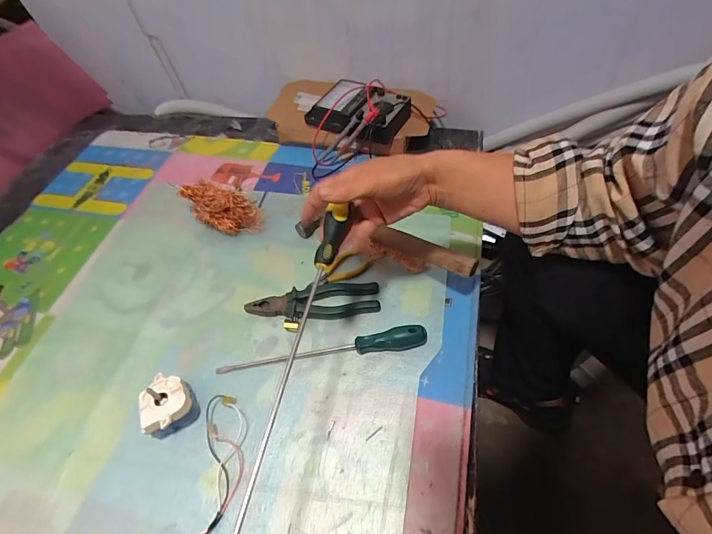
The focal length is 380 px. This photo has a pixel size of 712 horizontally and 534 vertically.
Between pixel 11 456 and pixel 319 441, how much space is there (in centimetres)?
39.5

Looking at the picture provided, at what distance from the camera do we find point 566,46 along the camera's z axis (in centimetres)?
75.6

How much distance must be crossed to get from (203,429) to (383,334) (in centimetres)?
25.8

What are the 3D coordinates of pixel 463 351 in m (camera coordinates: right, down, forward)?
(0.145, 0.115, 0.516)

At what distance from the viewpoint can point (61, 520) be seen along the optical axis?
442 mm

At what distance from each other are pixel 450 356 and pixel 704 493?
0.937 ft

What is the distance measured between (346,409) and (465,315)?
0.21 metres

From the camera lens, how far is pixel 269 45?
704mm

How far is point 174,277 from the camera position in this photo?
24.31 inches

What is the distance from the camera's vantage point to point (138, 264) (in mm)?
625

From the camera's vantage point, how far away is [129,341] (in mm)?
555

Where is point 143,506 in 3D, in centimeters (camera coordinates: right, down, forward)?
(-24.8, 28.0, 44.5)

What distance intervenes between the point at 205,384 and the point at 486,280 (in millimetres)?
647

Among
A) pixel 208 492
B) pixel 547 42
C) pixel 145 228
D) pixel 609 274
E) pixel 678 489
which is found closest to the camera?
pixel 678 489

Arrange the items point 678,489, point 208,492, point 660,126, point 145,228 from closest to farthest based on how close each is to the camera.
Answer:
point 678,489, point 660,126, point 208,492, point 145,228

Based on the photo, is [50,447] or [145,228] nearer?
[50,447]

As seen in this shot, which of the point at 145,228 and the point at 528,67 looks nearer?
the point at 145,228

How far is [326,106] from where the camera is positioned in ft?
2.33

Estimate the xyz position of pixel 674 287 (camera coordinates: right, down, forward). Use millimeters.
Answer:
(251, 16, 301)

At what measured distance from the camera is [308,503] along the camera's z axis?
43.0cm

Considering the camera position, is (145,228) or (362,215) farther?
(145,228)

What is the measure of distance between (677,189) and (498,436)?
580 millimetres

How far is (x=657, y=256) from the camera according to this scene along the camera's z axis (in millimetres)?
334
